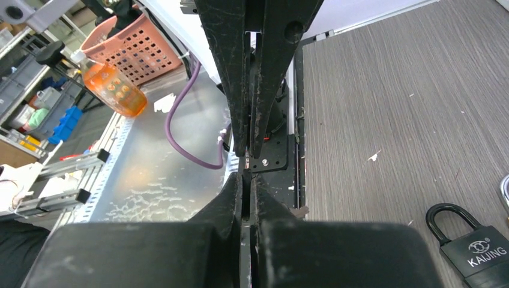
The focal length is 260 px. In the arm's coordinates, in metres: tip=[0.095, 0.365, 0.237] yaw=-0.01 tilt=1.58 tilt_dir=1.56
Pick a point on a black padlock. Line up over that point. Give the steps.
Black padlock: at (476, 254)
Going straight down, the gripper lands at: (324, 274)
Error right in the picture ≈ 0.144 m
Error up in the picture ≈ -0.005 m, ignoring height (the point only appears above the landing spot because of the viewpoint)
Picture right, in the arm's axes = (cos(yaw), sin(yaw)) = (cos(-0.01), sin(-0.01)) = (1.000, -0.010)
Picture up, in the arm's axes = (-sin(yaw), cos(yaw)) = (0.010, 1.000)
Move = error right × picture right + error up × picture up = 0.144 × (1.000, -0.010) + (-0.005) × (0.010, 1.000) = (0.144, -0.006) m
Goal = tip + move = (0.095, 0.365) + (0.144, -0.006) = (0.239, 0.359) m
Length of the move = √(0.144² + (-0.006)²) = 0.144 m
Lined up to begin with (within 0.02 m)? 0.144 ≥ 0.02, so no
